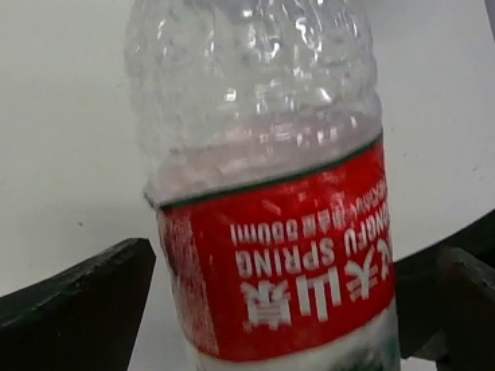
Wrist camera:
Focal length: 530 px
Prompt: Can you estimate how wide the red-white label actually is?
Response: Maybe 6.1 cm.

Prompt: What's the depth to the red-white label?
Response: Depth: 13.1 cm.

